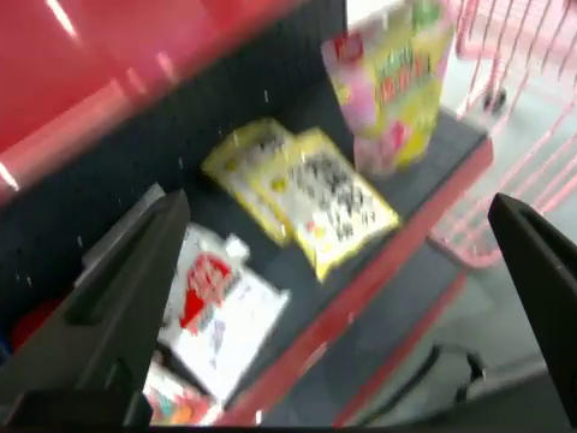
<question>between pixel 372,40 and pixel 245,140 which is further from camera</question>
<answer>pixel 245,140</answer>
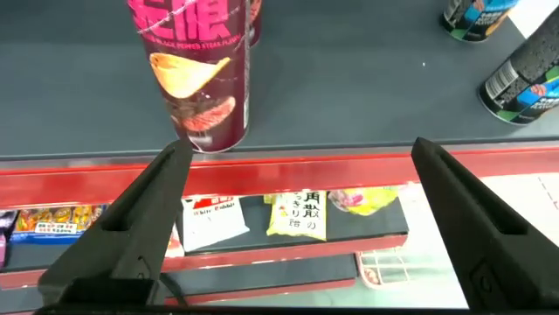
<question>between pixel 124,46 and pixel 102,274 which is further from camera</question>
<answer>pixel 124,46</answer>
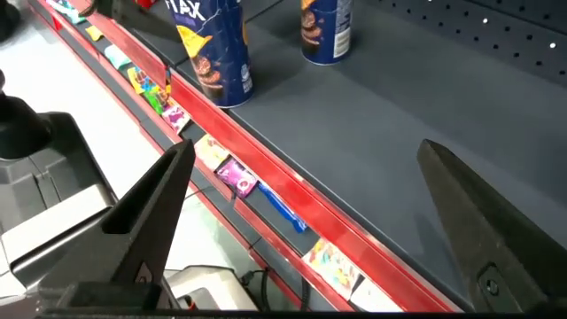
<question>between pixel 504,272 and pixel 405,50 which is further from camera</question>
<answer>pixel 405,50</answer>
